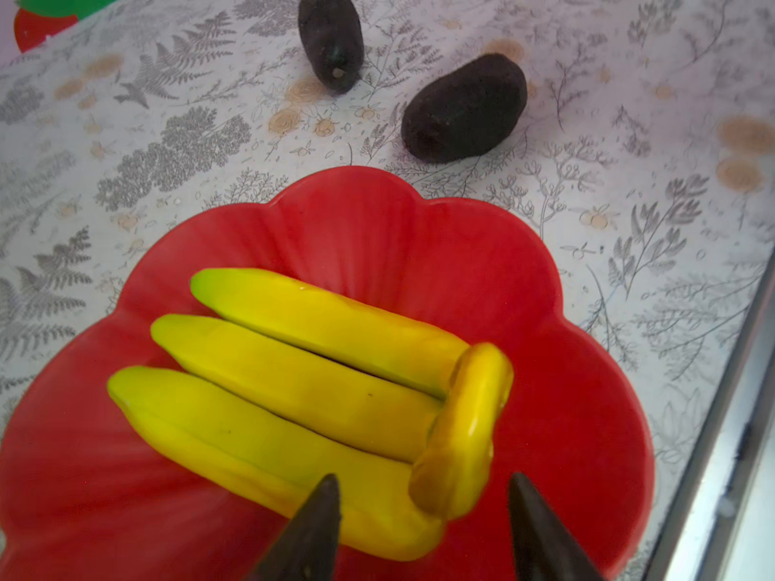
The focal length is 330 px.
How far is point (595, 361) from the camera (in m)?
0.120
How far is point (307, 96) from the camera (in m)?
0.288
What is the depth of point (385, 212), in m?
0.169
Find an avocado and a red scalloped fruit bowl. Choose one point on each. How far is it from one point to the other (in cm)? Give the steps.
Avocado: at (460, 115), depth ≈ 21.5 cm
Red scalloped fruit bowl: at (101, 511), depth ≈ 13.6 cm
Offset across the image ≈ 25.1 cm
Depth offset = 21.5 − 13.6 = 7.9 cm
Straight-line distance = √(offset across the image² + depth offset²) = √(25.1² + 7.9²) = 26.3 cm
